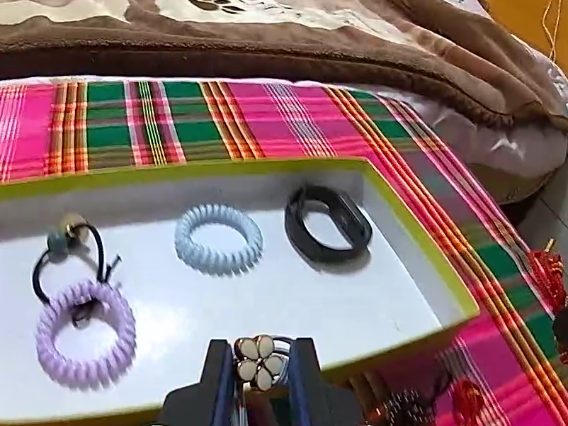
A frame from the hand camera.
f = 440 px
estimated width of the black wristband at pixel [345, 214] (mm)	59
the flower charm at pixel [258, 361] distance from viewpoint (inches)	5
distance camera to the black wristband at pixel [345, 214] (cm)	31
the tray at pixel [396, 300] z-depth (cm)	27
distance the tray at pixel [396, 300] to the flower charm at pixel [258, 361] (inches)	7
